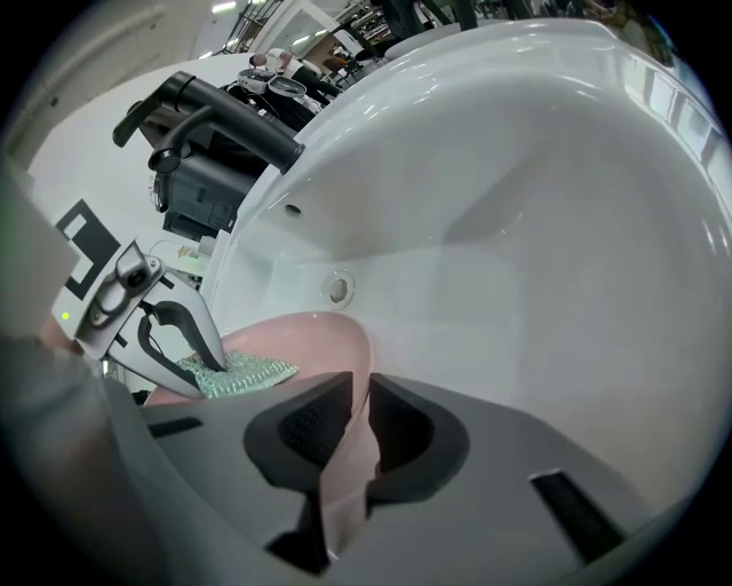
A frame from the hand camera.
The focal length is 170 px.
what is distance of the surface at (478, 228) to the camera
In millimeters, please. Roughly 120 millimeters
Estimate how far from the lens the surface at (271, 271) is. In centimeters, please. Roughly 36.4 centimeters
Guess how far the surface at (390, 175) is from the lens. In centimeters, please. Roughly 11.8 centimeters
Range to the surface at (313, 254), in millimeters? Roughly 263 millimeters
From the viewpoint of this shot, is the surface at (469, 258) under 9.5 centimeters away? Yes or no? No
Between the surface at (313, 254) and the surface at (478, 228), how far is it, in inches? Roughly 8.8 inches
